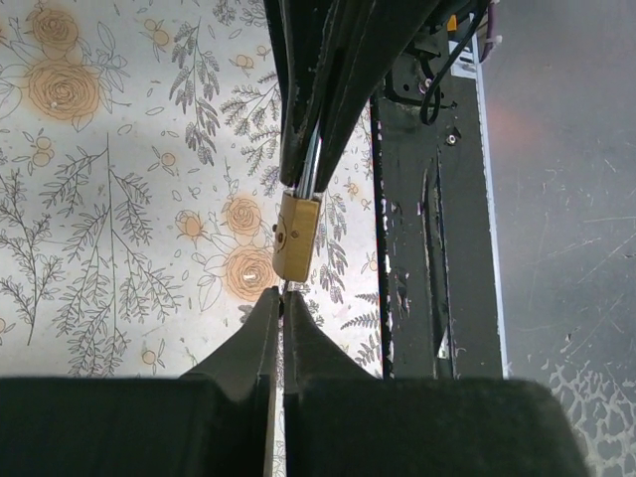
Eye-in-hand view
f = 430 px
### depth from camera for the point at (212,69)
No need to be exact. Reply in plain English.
Close to 31 cm.

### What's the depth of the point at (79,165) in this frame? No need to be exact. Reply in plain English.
Estimated at 26 cm.

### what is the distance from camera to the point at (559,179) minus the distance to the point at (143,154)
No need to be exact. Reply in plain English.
The point at (559,179) is 19 cm farther back.

